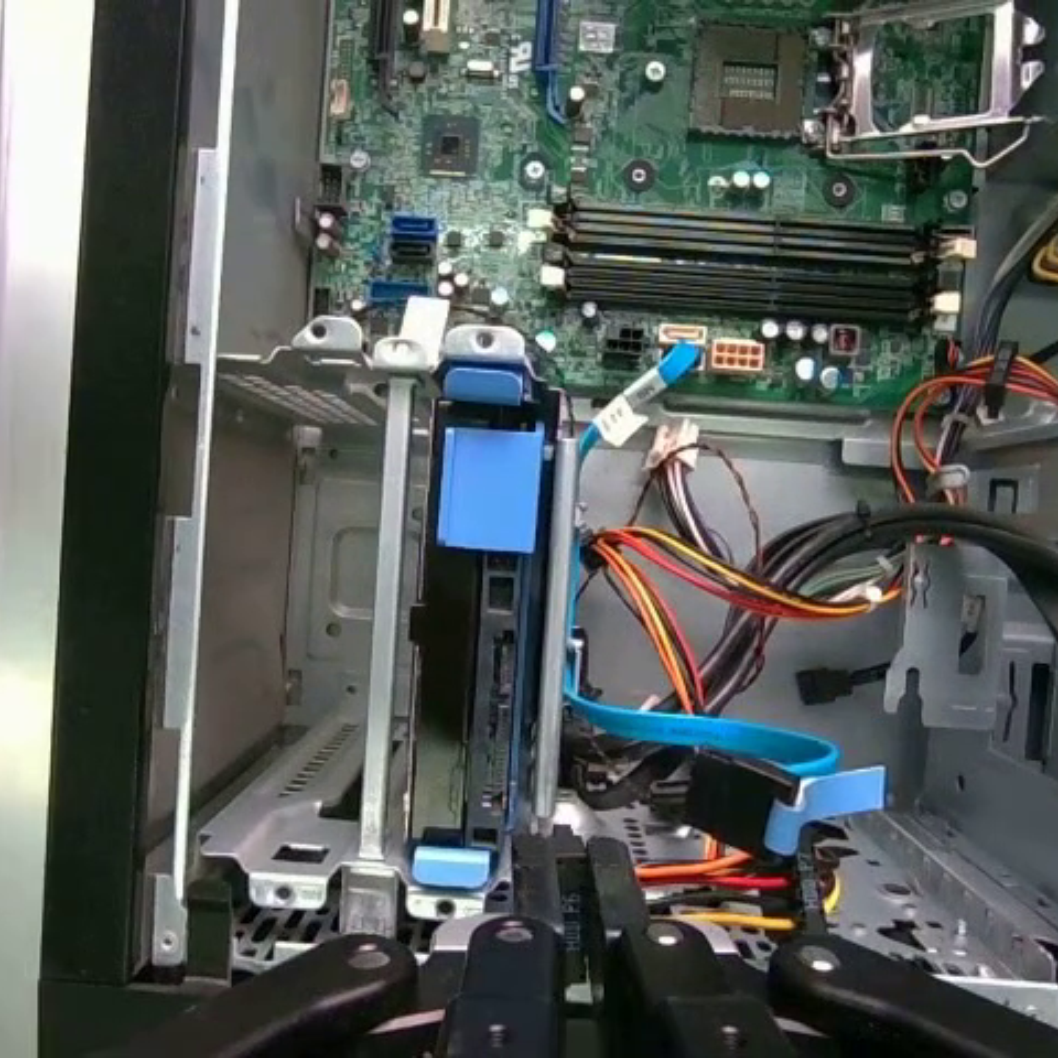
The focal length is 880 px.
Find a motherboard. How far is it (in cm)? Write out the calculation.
Location: (602, 175)
Endpoints: (318, 197), (971, 206)
Size in the image = √((971 - 318)² + (206 - 197)²) = 653 px
Physical size ≈ 24.2 cm
Depth = focal length × physical size / size in the image = 880 × 24.2 / 653 = 32.6 cm
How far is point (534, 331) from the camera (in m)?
0.33
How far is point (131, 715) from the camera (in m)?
0.18
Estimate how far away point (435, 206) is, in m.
0.33
